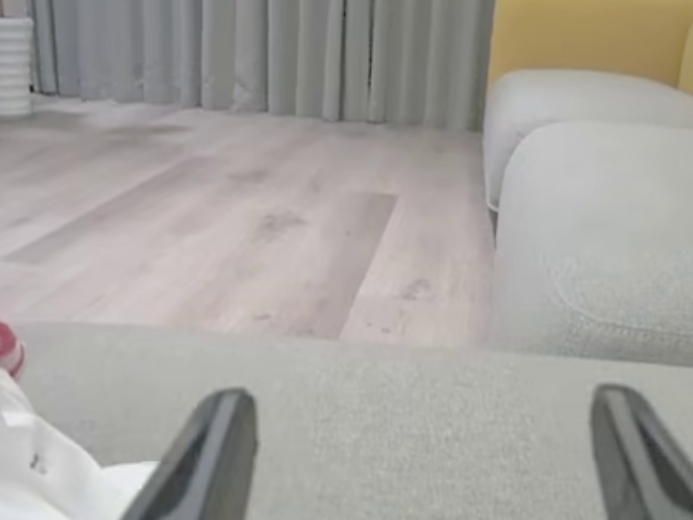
Relative to the camera, the spot at pixel 78,491 sits at a depth of 0.28 metres.
Measured from the camera, the spot at pixel 101,23 is 3.86 metres away.
In camera coordinates, the spot at pixel 652,40 has a depth of 2.74 metres.
